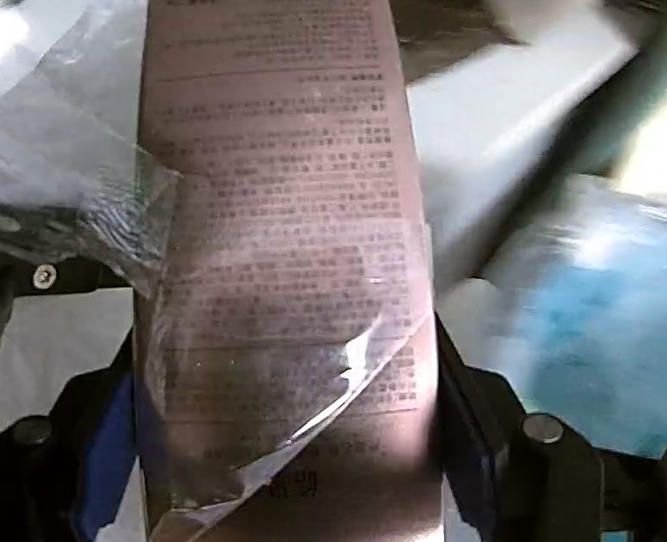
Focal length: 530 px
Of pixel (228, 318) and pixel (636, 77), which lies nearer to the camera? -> pixel (228, 318)
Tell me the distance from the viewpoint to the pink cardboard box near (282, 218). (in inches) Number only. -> 3.8
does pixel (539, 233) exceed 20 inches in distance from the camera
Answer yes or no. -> No
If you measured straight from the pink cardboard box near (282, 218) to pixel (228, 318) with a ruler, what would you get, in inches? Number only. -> 0.8
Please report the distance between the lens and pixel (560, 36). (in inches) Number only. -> 17.9
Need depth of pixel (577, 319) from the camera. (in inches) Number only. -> 12.9
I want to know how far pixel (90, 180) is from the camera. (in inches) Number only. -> 3.5
